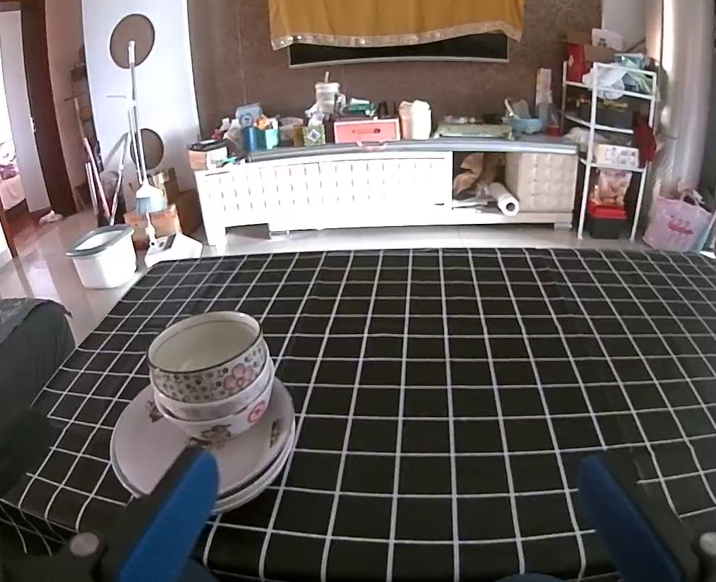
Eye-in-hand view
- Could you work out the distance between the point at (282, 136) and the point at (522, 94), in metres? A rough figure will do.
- ~1.2 m
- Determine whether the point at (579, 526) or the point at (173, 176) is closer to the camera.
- The point at (579, 526) is closer to the camera.
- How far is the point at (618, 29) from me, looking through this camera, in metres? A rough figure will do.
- Roughly 1.6 m from the viewpoint.
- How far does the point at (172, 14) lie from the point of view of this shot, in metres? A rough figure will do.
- 1.8 m, roughly.
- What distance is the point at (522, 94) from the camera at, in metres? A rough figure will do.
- I'd say 1.9 m.
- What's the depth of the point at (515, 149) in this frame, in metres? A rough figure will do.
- It's about 1.7 m away.
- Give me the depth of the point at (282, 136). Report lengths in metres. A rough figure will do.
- Somewhere near 1.8 m.
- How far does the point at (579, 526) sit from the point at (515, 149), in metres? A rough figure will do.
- My estimate is 1.7 m.
